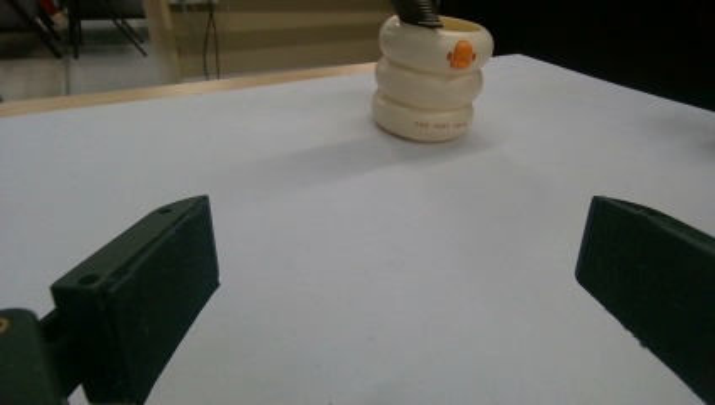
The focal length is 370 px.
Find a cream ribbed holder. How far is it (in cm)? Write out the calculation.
Pixel: (427, 70)
Edge pixels: (424, 141), (438, 29)
Size in pixels = sqrt((438 - 424)**2 + (141 - 29)**2) = 113 px
Actual size ~ 9.6 cm
Depth = focal length * actual size / size in pixels = 370 * 9.6 / 113 = 31.4 cm
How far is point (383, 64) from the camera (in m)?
0.339
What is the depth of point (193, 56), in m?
1.456
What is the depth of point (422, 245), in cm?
23.8
